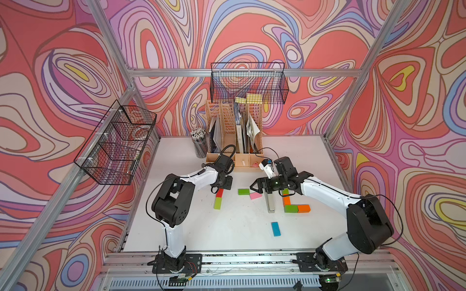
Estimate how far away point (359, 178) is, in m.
0.96
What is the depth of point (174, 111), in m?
1.12
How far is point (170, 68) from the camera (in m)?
0.92
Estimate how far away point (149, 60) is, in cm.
88.2
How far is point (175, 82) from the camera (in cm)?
97.5
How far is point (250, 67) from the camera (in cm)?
92.5
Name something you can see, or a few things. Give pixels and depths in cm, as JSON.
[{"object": "green block", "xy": [244, 191], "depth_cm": 94.8}, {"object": "dark green block near organizer", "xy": [288, 209], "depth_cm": 90.2}, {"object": "beige desk organizer", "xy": [236, 129], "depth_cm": 87.5}, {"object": "pink wooden block", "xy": [253, 196], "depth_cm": 94.0}, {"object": "teal block", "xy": [276, 229], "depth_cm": 83.2}, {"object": "metal base rail", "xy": [264, 267], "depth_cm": 74.4}]
